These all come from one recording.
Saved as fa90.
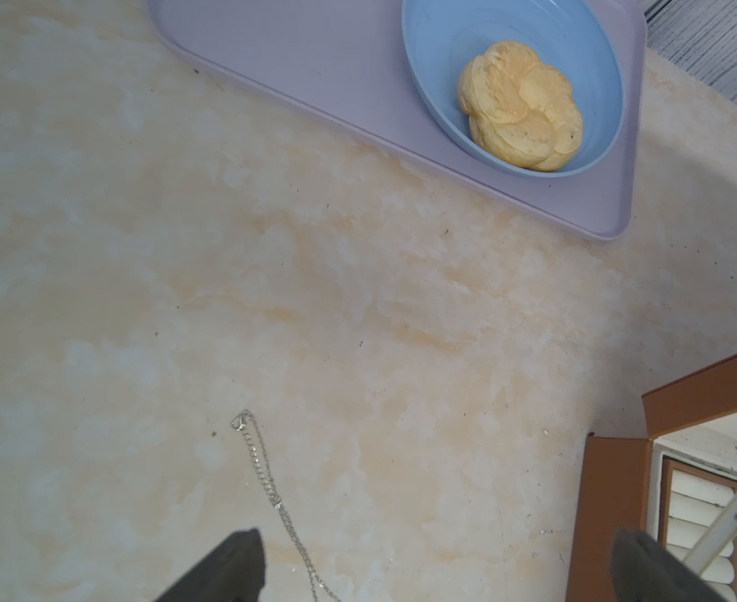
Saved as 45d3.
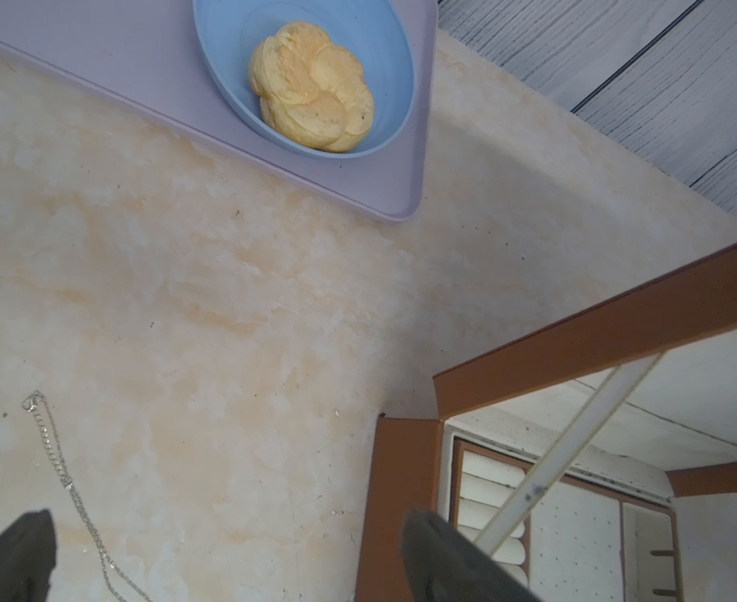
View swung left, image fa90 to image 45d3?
no

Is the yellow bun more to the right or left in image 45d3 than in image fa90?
left

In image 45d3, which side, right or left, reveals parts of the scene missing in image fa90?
right

